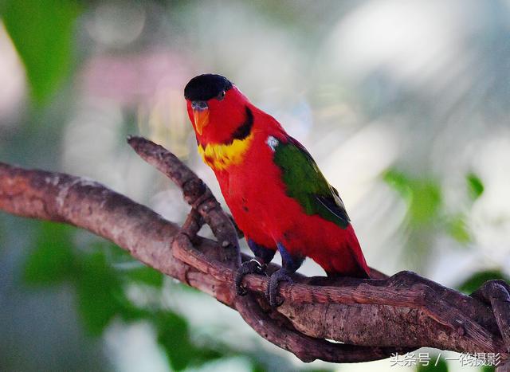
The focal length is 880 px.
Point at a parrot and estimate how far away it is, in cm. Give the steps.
Position in the image: (270, 186)
Opposite edges: (195, 76), (332, 276)
Size in the image = √((332 - 195)² + (276 - 76)²) = 242 px
Real size ≈ 21.5 cm
Distance = focal length · real size / size in the image = 880 · 21.5 / 242 = 78.2 cm
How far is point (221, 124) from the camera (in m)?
0.766
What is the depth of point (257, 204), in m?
0.774
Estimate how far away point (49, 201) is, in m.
0.938
